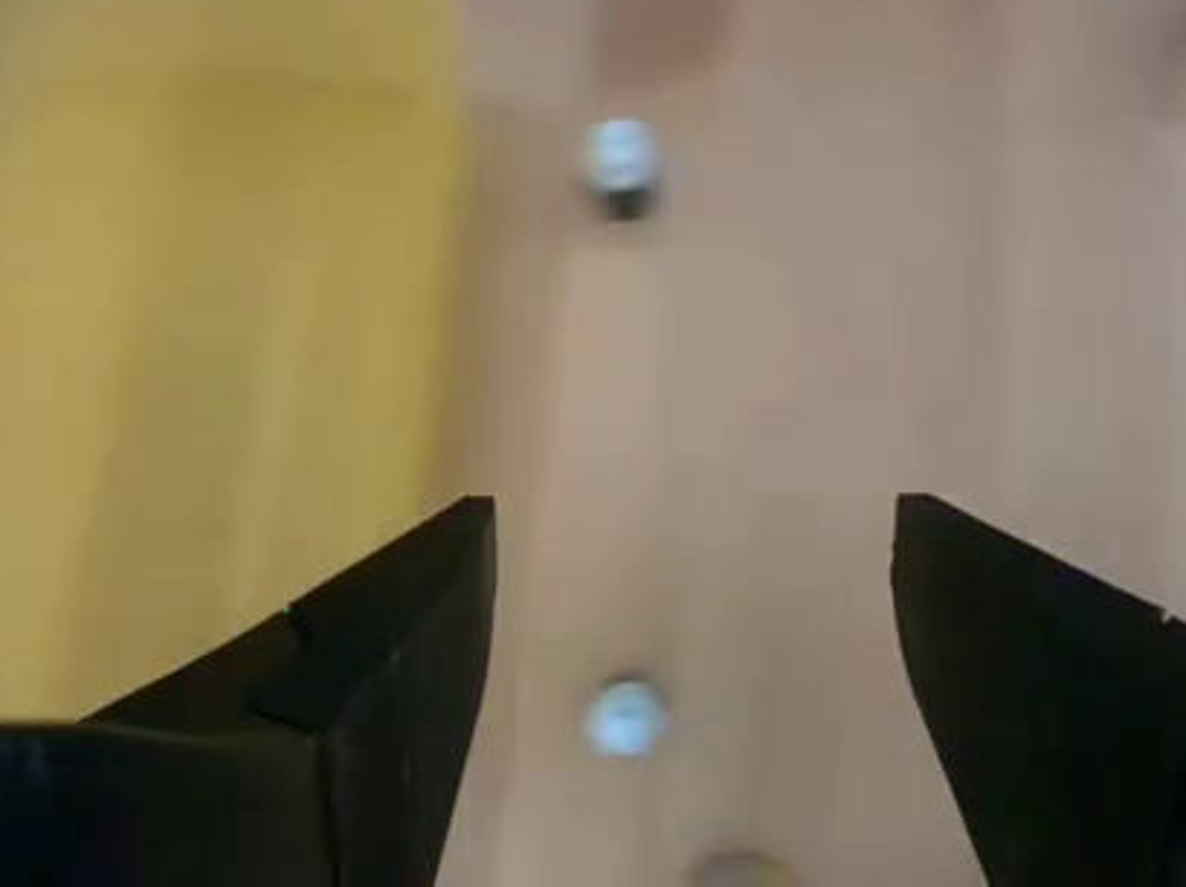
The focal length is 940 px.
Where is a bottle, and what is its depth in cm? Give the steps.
Location: (624, 711)
Edges: (624, 679), (624, 755)
Apparent size = 755 - 679 = 76 px
Actual size ≈ 2.1 cm
Distance = focal length * actual size / apparent size = 940 * 2.1 / 76 = 26.0 cm
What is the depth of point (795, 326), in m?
0.30
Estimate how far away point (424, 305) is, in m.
0.31
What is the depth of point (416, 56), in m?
0.33
